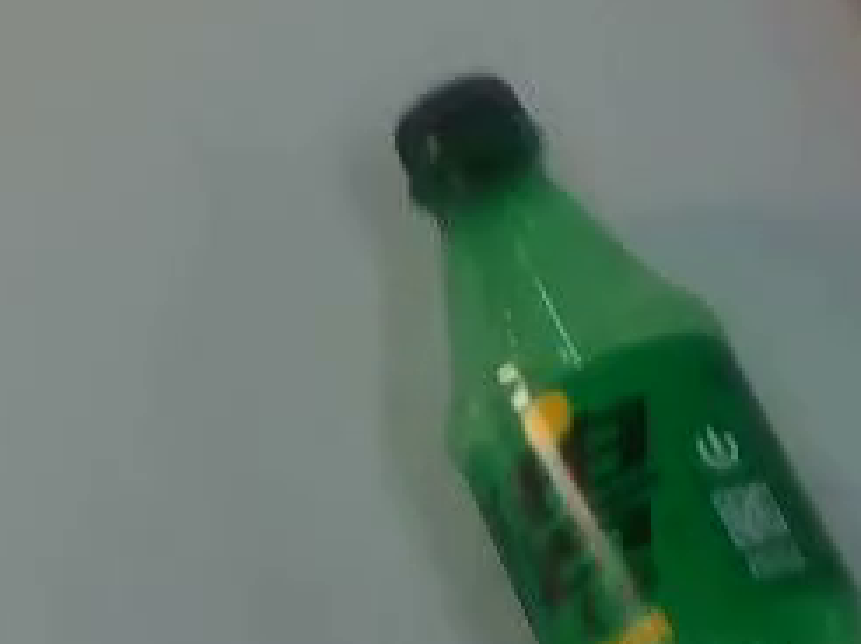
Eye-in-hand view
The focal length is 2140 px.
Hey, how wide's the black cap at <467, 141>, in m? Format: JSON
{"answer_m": 0.027}

